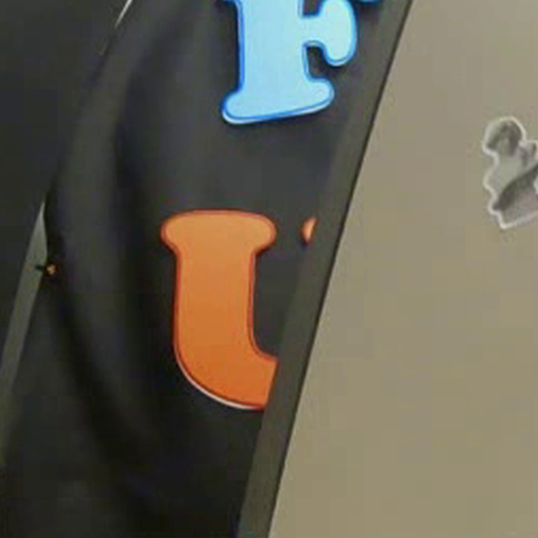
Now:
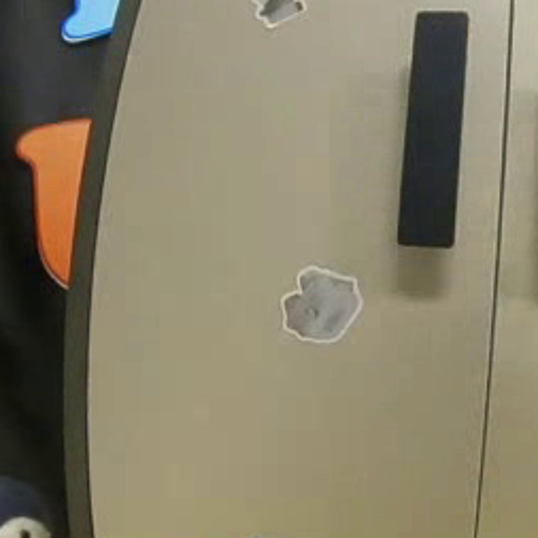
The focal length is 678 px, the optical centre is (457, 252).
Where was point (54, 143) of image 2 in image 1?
[204, 235]
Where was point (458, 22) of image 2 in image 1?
out of view
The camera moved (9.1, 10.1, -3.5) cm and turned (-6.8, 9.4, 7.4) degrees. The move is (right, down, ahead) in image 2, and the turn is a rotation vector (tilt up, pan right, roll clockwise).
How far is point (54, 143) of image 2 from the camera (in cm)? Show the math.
In image 1: (204, 235)
Lens distortion: too large to triangulate
Depth by eye ≈ 90.8 cm
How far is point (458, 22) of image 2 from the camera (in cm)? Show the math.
In image 1: out of view, so can't triangulate
Depth by eye ≈ 37.1 cm
